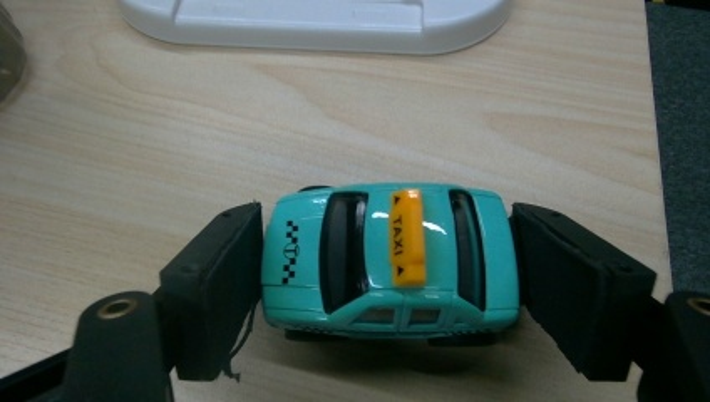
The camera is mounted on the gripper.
If a gradient fades the image to black at its top edge, which of the teal toy taxi or the white plastic lid would be dimmed more?
the white plastic lid
If the teal toy taxi and the white plastic lid were slid sideways until both sat on one line of sight from the camera, which would be hidden behind the other, the white plastic lid or the teal toy taxi?
the white plastic lid
